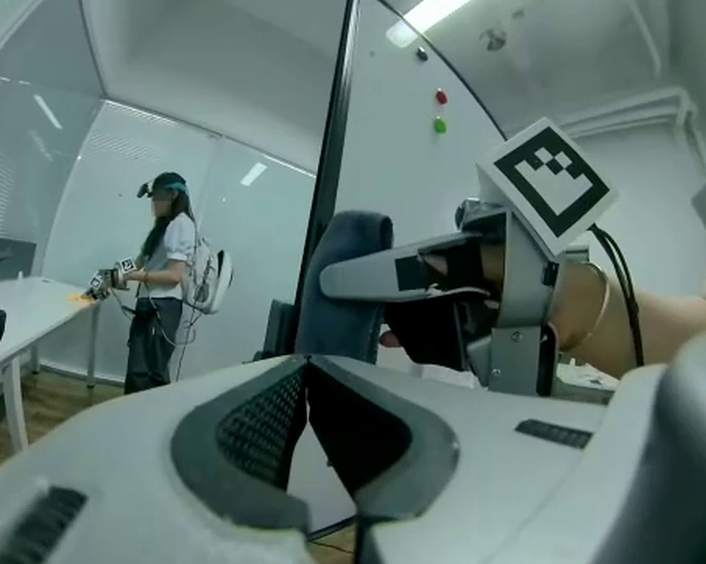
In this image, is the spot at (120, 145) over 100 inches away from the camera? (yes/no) No
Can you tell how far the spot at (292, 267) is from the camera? Around 91.8 inches
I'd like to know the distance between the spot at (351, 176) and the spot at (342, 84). Around 4.6 inches
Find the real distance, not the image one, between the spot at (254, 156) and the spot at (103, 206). Around 56.4 inches
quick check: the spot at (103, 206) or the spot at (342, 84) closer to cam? The spot at (342, 84)
